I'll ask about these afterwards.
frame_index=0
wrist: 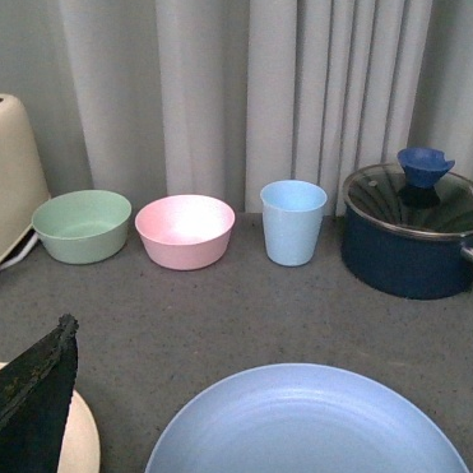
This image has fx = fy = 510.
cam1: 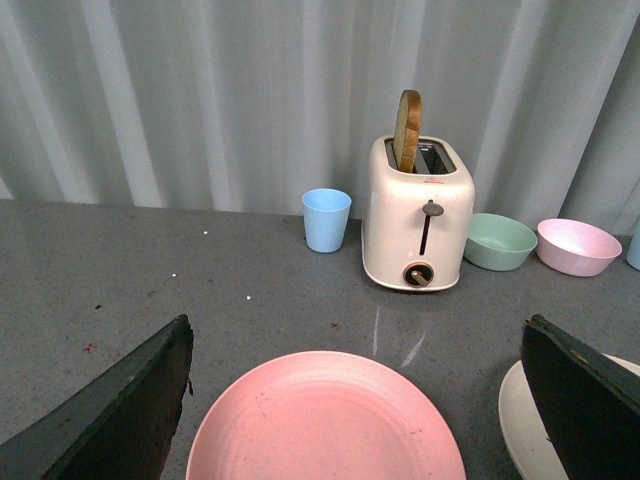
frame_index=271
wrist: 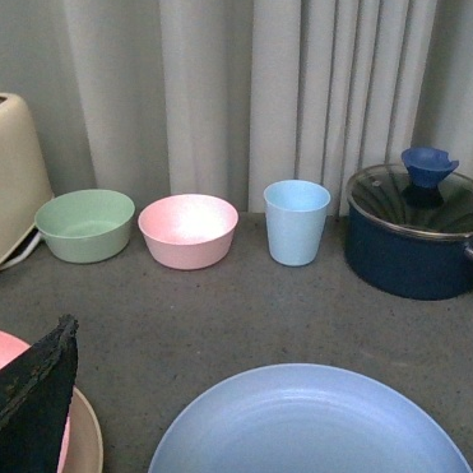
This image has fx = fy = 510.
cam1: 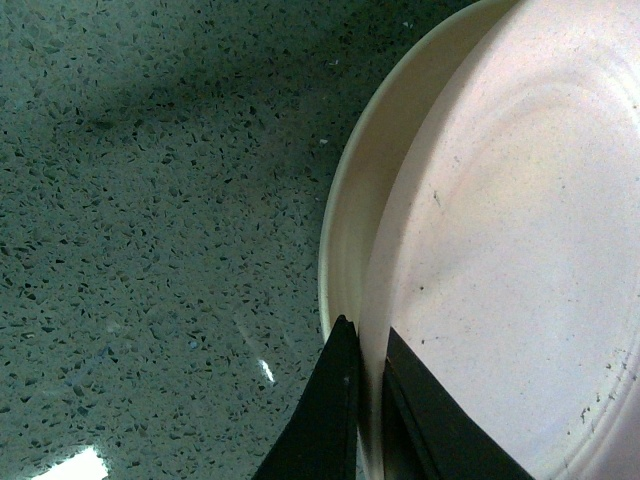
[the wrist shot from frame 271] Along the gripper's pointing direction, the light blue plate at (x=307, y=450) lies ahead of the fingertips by 16.8 cm.
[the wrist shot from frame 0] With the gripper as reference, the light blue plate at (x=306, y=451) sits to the right.
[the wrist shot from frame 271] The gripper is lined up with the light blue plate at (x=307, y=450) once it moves 4.0 cm to the right and 26.5 cm down.
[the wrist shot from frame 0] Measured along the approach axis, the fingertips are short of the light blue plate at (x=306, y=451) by 16.8 cm.
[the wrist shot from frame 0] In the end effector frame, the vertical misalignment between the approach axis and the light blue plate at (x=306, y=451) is 26.6 cm down.
